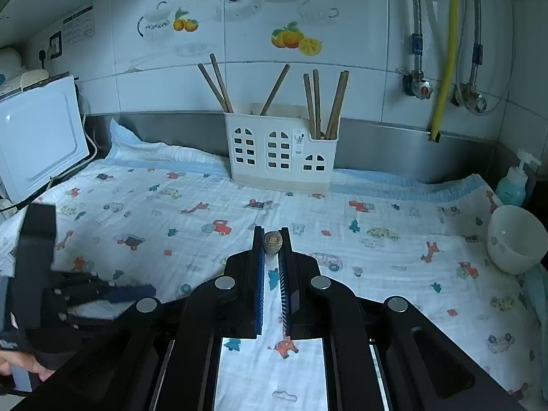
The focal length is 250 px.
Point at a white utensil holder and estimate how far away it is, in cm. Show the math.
Position in the image: (274, 152)
Opposite edges: (228, 149), (334, 157)
Apparent size = sqrt((334 - 228)^2 + (157 - 149)^2) = 106 px
Actual size: about 18.7 cm
Depth = focal length * actual size / apparent size = 250 * 18.7 / 106 = 44.1 cm
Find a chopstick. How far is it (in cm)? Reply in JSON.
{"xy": [267, 104], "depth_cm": 38.3}
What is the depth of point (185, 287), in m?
0.268
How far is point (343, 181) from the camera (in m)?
0.488
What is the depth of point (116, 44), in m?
0.512
